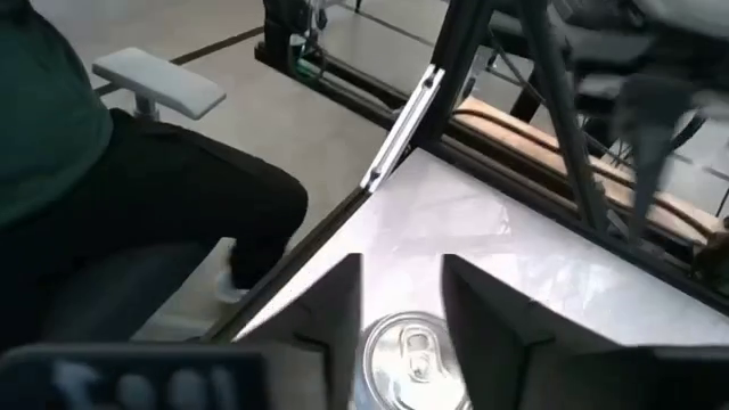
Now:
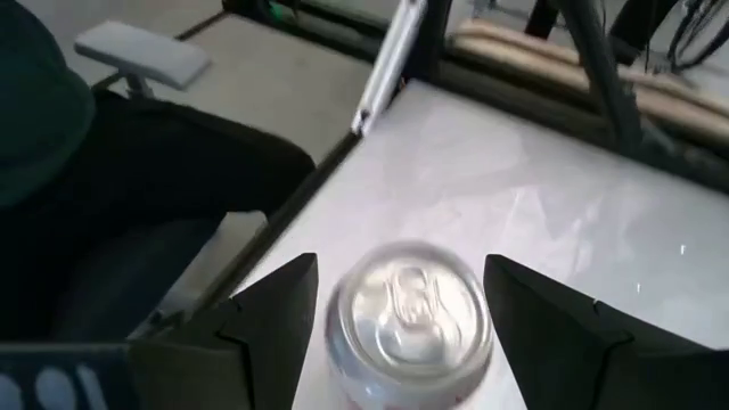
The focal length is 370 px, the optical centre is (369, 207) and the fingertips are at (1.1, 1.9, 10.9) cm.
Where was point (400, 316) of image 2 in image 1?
[409, 372]
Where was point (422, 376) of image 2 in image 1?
out of view
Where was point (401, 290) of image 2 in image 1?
[409, 351]
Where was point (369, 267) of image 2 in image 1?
[384, 327]
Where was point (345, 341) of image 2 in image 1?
[366, 386]
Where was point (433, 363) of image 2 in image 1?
out of view
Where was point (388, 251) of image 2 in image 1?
[399, 318]
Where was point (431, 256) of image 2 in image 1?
[433, 325]
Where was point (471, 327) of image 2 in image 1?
[461, 385]
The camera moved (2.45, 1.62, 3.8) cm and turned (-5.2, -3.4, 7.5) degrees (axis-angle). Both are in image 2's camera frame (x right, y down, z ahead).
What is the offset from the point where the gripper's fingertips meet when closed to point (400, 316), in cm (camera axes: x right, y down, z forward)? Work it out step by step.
In image 1: (409, 372)
Lens distortion: small
Without the rotation = (409, 372) rotated by (5.2, 3.4, -7.5) degrees = (448, 327)
Parallax in x = 448 − 400 = 48 px
Pixels from centre = 448 − 369 = 79 px
Depth = (focal length × move right − pixels from centre × move ahead) / parallax = (370 × 2.45 − 79 × 3.8) / 48 = (906.5 − 300.2) / 48 = 606.3 / 48 = 12.6 cm
Right of the camera = (x − centre x) × depth / focal length = (400 − 369) × 12.6 / 370 = 1.1 cm
Down from the camera = (y − centre y) × depth / focal length = (316 − 207) × 12.6 / 370 = 3.7 cm
Offset = (right, down, depth) − fingertips = (1.1, 3.7, 12.6) − (1.1, 1.9, 10.9) = (0.0, 1.8, 1.7) cm
Would the fingertips close on that exact spot? no
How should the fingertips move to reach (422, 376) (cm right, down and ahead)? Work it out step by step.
In image 1: out of view, so can't triangulate
Depth ≈ 11.4 cm
Right of the camera = (x − centre x) × depth / focal length = (422 − 369) × 11.4 / 370 = 1.6 cm
Down from the camera = (y − centre y) × depth / focal length = (376 − 207) × 11.4 / 370 = 5.2 cm
Offset = (right, down, depth) − fingertips = (1.6, 5.2, 11.4) − (1.1, 1.9, 10.9) = (0.5, 3.3, 0.5) cm
Would the fingertips close on that exact spot? no
